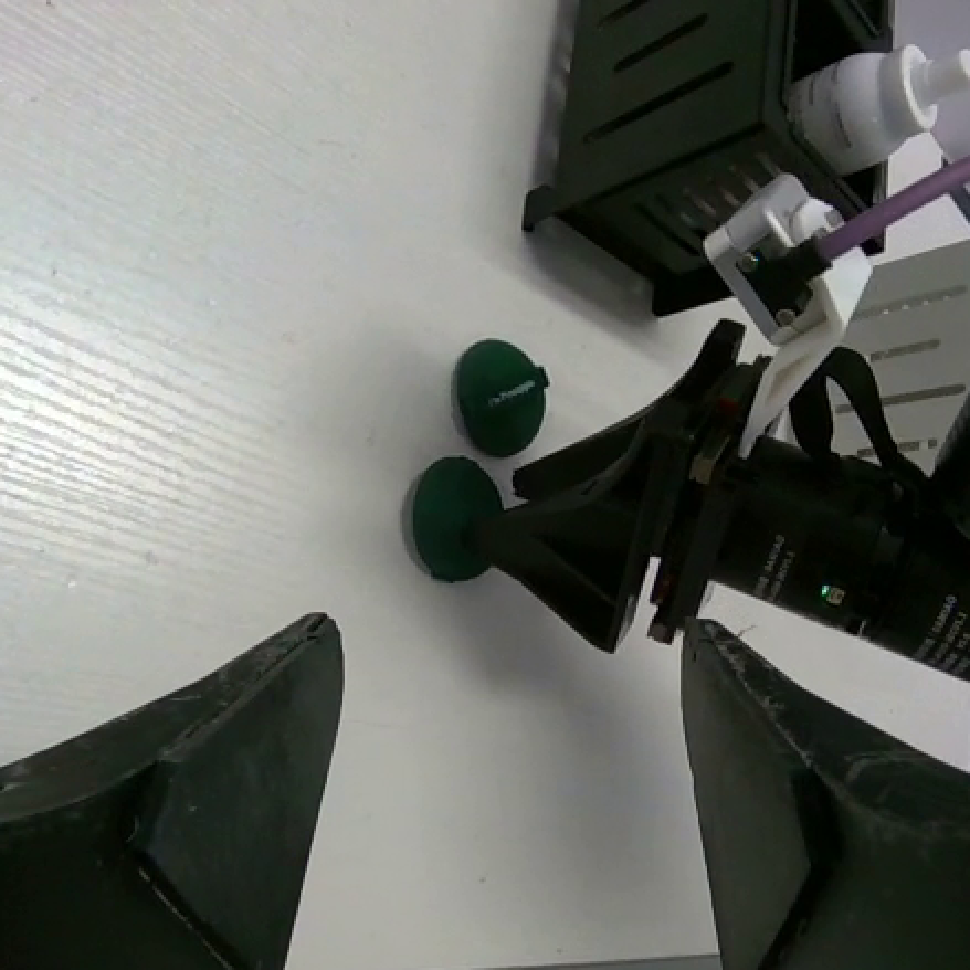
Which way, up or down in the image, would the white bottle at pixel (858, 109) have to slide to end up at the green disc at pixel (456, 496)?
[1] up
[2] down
2
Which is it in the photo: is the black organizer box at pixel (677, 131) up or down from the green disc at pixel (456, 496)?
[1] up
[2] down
1
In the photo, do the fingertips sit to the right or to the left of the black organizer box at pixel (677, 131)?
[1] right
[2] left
2
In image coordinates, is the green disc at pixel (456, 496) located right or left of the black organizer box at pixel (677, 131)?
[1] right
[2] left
2
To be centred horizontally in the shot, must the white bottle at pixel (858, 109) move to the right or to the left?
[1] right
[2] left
2
